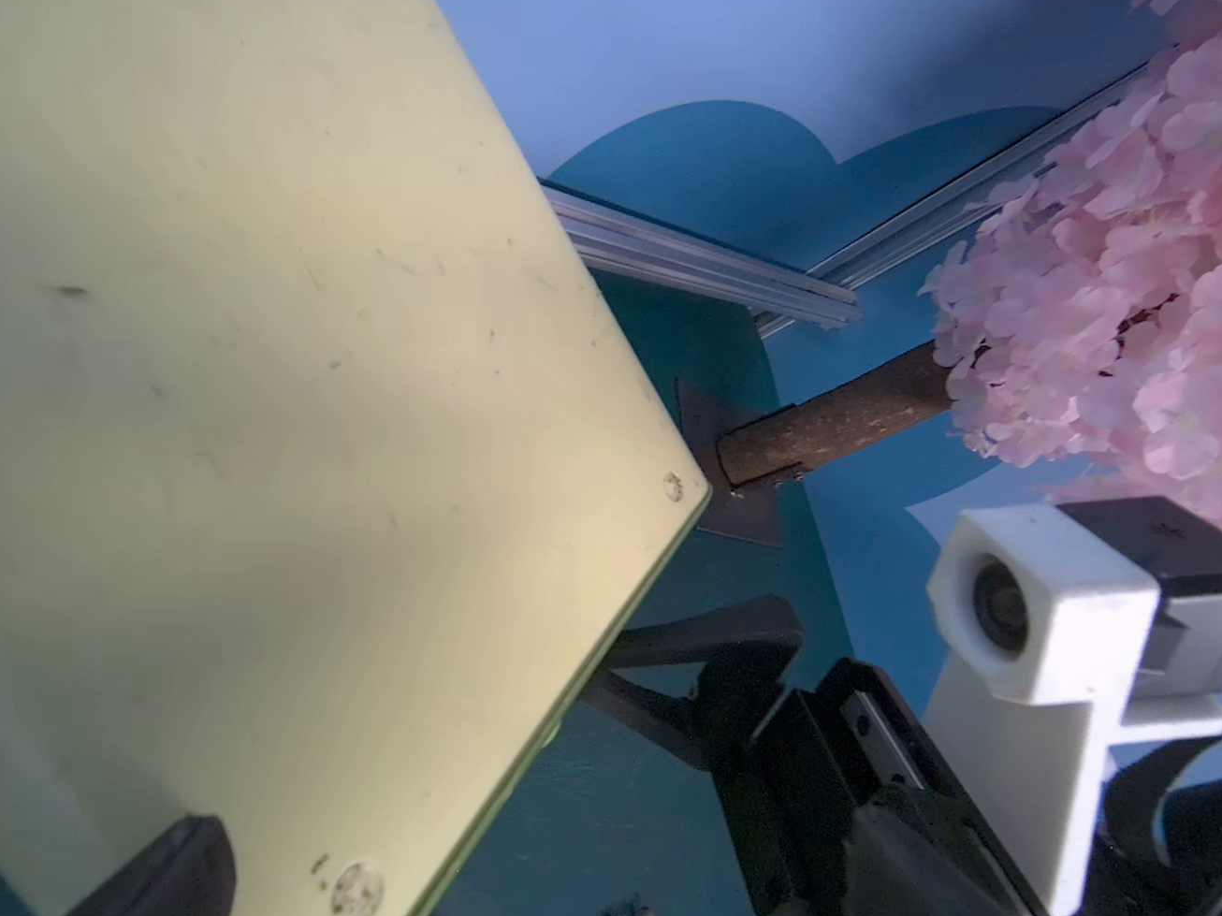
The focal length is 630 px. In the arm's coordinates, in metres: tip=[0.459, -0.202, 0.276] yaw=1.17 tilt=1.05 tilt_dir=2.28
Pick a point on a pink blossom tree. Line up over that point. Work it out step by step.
Pink blossom tree: pixel (1197, 298)
Going straight down, the gripper lands at: (420, 796)
Error right in the picture ≈ 0.356 m
Error up in the picture ≈ 0.201 m
Picture right, in the arm's axes = (cos(yaw), sin(yaw)) = (cos(1.17), sin(1.17)) = (0.390, 0.921)
Picture up, in the arm's axes = (-sin(yaw), cos(yaw)) = (-0.921, 0.390)
Move = error right × picture right + error up × picture up = 0.356 × (0.390, 0.921) + 0.201 × (-0.921, 0.390) = (-0.046, 0.406) m
Target = tip + move = (0.459, -0.202) + (-0.046, 0.406) = (0.413, 0.204) m
Length of the move = √((-0.046)² + 0.406²) = 0.409 m
Lined up before the move (within 0.02 m)? 0.409 ≥ 0.02, so no
